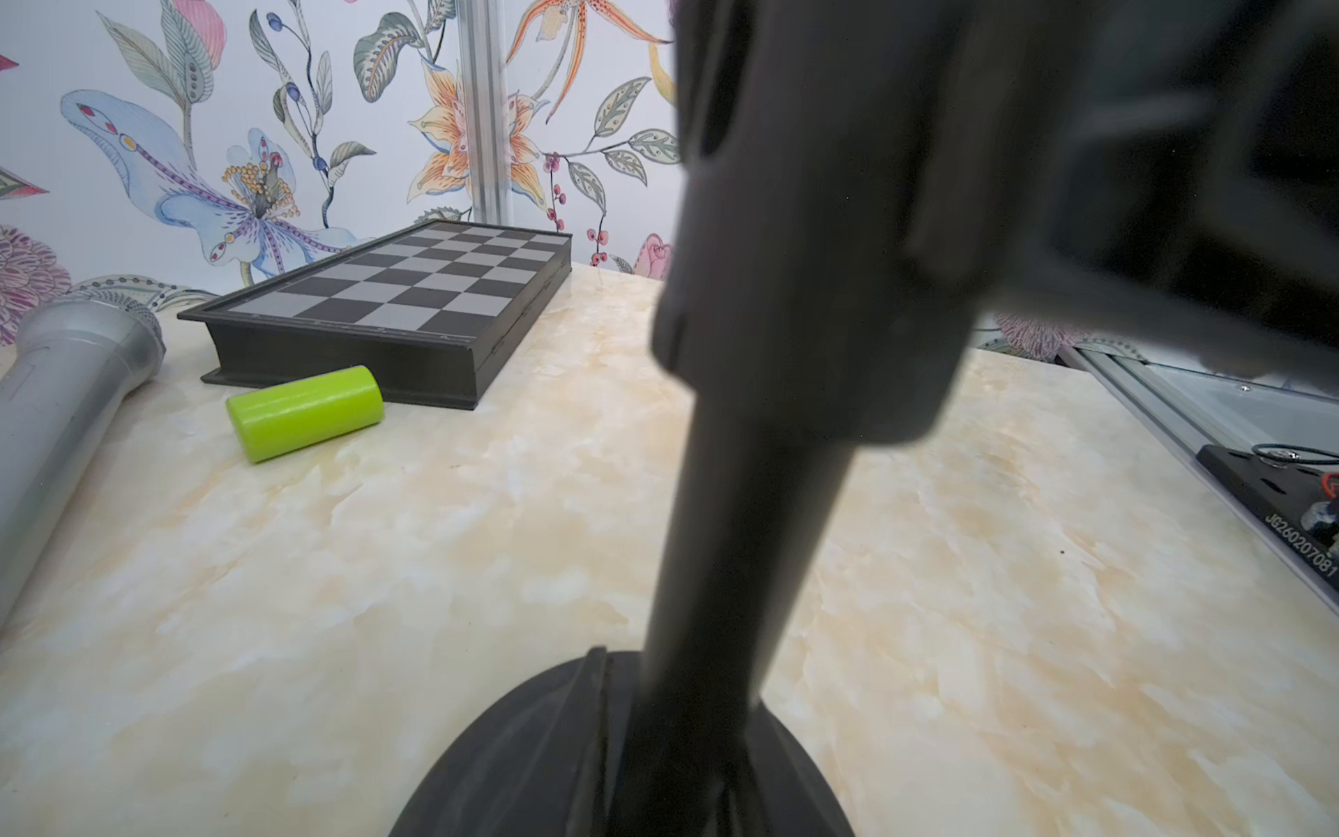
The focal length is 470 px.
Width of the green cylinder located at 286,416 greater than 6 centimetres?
no
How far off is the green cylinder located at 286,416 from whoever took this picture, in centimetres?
About 21.5 centimetres.
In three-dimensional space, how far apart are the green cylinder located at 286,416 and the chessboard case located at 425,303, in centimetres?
Somewhere around 11.6 centimetres.
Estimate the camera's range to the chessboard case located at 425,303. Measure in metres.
0.308 metres, roughly.
